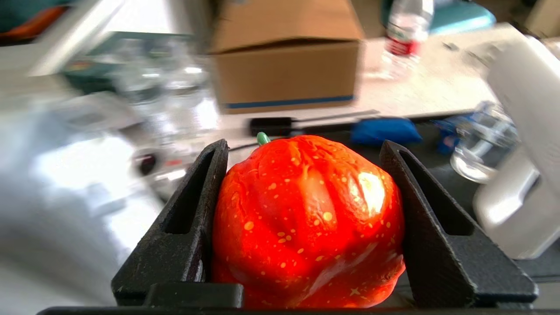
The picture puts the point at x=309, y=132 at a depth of 0.570 m.
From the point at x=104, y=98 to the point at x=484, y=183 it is 0.747 m.
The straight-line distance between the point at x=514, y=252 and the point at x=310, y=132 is 0.364 m.
